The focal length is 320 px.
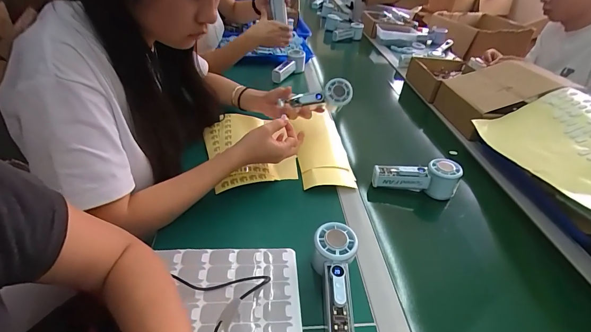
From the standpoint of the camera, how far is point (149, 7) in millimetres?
414

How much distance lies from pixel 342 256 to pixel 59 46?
41.7cm

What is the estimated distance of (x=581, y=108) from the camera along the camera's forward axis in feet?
2.10

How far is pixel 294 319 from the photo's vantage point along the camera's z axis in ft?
1.25

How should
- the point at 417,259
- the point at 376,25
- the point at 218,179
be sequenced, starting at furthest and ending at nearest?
the point at 376,25
the point at 417,259
the point at 218,179

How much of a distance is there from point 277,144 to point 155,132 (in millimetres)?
196

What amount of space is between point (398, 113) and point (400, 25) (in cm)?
41.3

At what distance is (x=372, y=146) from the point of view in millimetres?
1865

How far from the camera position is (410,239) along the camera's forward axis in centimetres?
65.8

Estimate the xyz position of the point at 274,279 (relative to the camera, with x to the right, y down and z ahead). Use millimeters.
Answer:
(-28, 149, 420)

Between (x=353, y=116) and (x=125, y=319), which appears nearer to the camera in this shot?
(x=125, y=319)

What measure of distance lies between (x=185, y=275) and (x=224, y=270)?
49 millimetres

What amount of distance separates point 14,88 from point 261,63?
71.7cm

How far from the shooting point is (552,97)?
0.69 meters

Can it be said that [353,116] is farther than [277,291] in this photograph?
Yes

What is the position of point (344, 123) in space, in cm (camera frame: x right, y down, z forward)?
(28.2, -24.5, 184.5)

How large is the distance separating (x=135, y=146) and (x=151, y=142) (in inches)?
1.41

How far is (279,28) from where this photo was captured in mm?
863

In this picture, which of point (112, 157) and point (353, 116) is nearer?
point (112, 157)

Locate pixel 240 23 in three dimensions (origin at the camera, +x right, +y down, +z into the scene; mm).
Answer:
(-205, -533, 1190)

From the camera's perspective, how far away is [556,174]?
1.776 ft

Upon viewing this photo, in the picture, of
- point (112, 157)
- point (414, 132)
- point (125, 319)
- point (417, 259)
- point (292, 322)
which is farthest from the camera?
point (414, 132)

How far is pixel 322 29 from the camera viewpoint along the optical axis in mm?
1702
